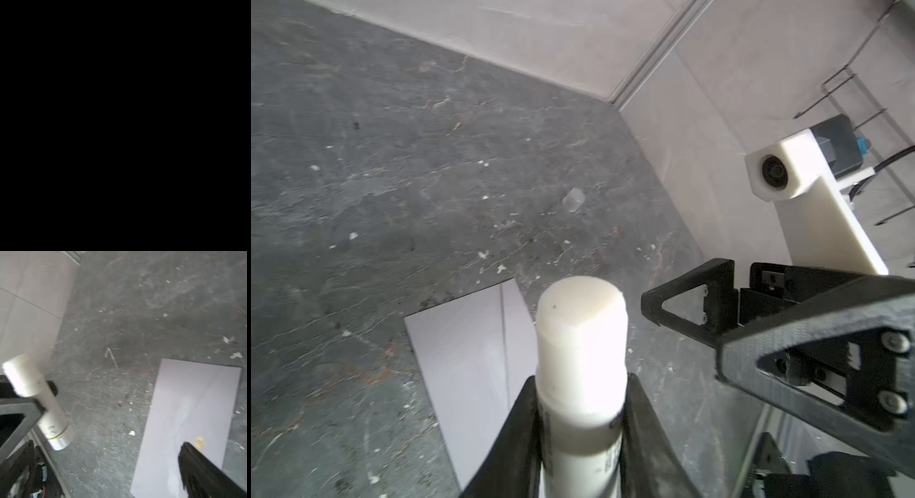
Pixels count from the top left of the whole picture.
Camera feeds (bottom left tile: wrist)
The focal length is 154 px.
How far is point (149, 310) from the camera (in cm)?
32.6
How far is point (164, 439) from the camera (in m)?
0.239
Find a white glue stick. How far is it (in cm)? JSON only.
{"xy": [50, 410], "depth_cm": 14.4}
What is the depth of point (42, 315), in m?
0.684
